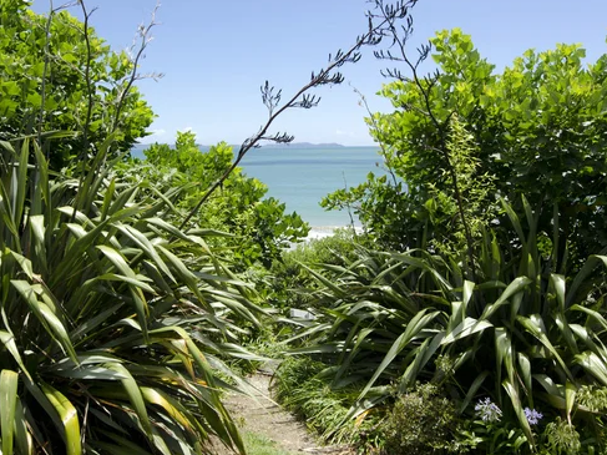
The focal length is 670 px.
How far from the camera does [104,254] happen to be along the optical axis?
3197mm

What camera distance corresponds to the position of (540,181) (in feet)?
15.5

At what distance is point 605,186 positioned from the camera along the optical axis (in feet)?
16.0

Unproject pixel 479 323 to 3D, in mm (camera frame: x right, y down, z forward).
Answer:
(1031, 563, 3982)

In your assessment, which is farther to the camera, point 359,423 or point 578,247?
point 578,247

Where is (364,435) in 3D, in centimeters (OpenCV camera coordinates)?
(36, 124, 402)

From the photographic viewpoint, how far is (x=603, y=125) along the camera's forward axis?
15.5 feet

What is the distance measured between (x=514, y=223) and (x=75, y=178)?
2852 mm

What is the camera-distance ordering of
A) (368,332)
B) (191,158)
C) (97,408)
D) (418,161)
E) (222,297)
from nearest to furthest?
(97,408) < (222,297) < (368,332) < (418,161) < (191,158)

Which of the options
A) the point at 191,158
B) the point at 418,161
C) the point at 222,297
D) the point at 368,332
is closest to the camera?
the point at 222,297

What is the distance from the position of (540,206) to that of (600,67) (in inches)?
44.8

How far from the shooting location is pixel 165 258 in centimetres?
345

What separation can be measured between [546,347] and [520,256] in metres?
1.10

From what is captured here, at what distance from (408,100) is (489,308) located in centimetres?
192

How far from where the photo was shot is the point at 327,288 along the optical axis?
5.52m

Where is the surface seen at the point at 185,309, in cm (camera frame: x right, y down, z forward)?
(-64, 45, 365)

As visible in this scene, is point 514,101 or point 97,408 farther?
point 514,101

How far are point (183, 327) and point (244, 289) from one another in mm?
545

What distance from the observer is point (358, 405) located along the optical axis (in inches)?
164

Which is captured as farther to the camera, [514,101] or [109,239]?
[514,101]

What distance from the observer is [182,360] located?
3150mm

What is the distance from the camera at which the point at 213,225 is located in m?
5.71

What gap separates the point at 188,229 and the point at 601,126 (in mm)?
2934
